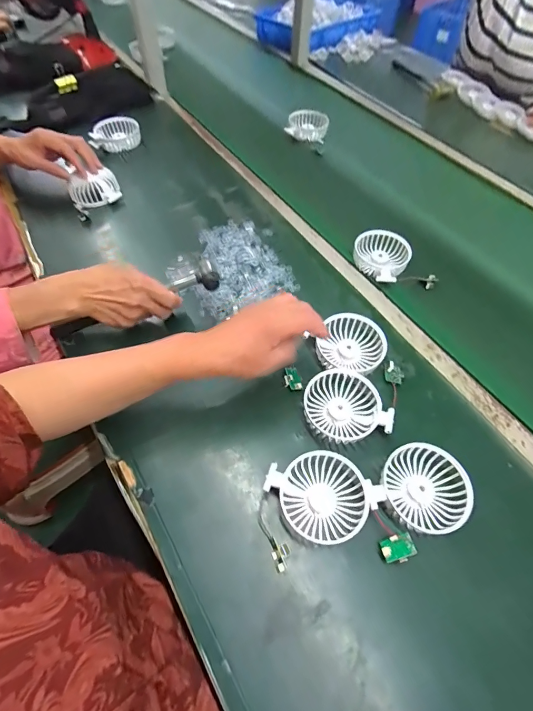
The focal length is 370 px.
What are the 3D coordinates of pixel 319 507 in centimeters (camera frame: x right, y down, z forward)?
(5.6, 16.1, 39.2)

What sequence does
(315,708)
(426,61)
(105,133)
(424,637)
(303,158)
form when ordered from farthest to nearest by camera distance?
(426,61)
(303,158)
(105,133)
(424,637)
(315,708)

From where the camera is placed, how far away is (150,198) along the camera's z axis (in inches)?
26.93

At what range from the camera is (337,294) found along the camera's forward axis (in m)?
0.560

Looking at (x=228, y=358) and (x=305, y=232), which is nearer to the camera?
(x=228, y=358)

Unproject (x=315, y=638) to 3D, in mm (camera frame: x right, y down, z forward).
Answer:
(45, 259, 339)

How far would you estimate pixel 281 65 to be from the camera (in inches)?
42.39

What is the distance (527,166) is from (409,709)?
101.9 centimetres

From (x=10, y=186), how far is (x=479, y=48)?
1142 mm

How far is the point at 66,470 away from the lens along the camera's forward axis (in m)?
0.935

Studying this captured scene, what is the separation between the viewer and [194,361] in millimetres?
358

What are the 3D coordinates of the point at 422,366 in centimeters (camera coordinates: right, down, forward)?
(21.0, 1.4, 49.5)

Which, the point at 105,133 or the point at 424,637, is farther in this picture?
the point at 105,133

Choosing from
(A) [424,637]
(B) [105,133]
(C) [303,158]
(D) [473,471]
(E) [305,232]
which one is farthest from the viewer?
(C) [303,158]

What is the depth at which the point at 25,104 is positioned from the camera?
0.785 meters

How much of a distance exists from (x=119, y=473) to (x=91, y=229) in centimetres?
44.0

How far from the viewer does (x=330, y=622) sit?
345 mm

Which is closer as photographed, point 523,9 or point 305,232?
point 305,232

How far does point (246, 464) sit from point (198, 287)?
0.275m

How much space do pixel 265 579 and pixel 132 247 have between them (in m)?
0.536

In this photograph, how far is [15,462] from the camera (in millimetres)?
338

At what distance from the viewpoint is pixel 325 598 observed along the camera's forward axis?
0.355m

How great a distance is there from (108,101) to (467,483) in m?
1.023
